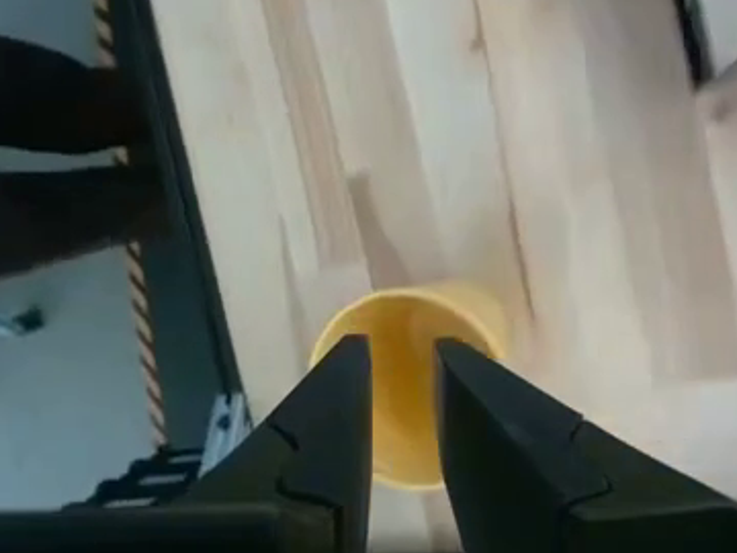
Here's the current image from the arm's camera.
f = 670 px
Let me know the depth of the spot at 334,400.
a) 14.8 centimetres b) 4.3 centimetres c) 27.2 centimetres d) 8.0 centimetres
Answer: d
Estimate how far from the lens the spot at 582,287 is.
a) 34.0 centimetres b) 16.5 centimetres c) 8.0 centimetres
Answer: a
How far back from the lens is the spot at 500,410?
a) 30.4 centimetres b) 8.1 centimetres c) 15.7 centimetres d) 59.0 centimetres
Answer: b
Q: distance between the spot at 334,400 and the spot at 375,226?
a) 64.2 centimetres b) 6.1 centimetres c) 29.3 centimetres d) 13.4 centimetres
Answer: c
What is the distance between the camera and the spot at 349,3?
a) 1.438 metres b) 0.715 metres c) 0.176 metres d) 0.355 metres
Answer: d
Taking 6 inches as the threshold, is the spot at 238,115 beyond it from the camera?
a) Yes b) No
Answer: a
